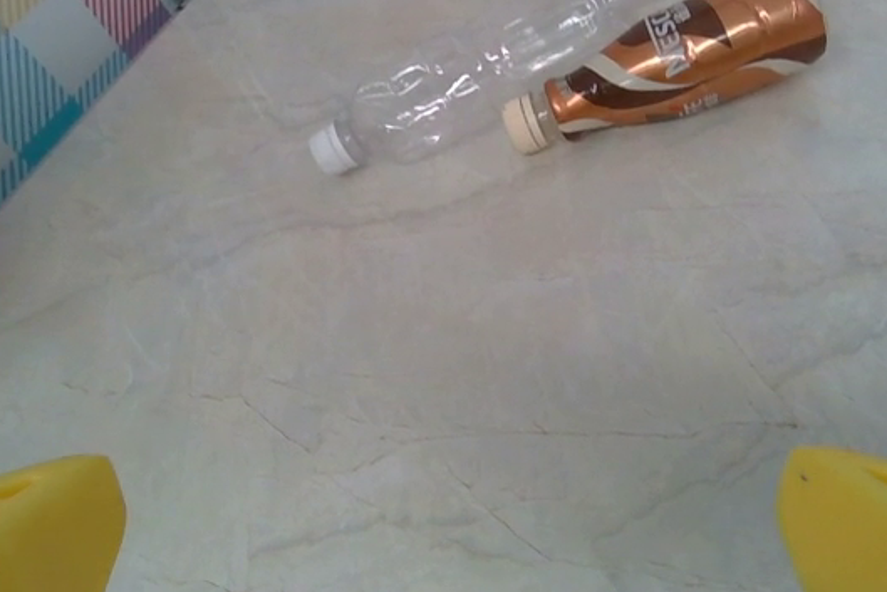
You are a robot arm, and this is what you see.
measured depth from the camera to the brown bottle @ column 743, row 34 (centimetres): 31.6
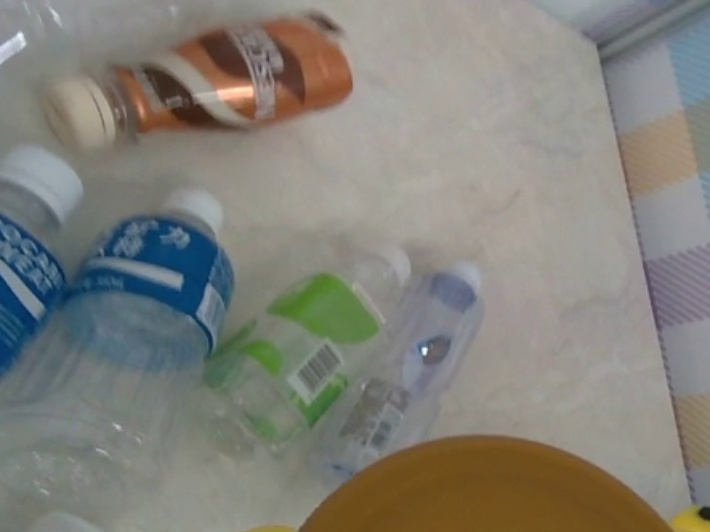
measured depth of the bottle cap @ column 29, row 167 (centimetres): 24.9
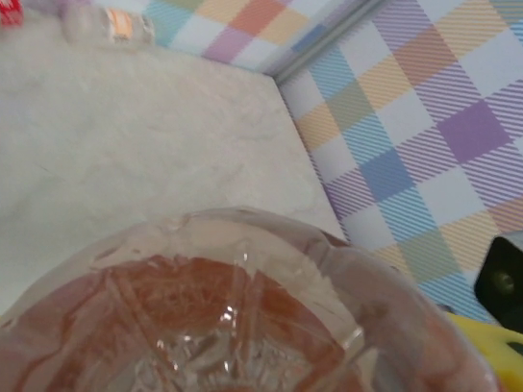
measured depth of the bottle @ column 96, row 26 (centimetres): 53.7
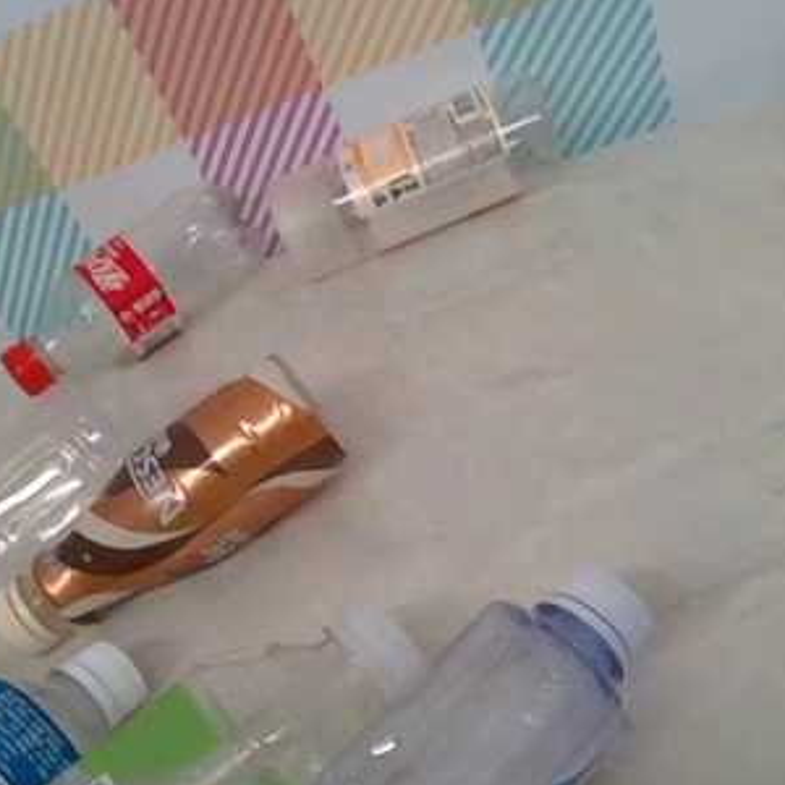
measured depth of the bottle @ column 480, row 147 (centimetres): 52.3
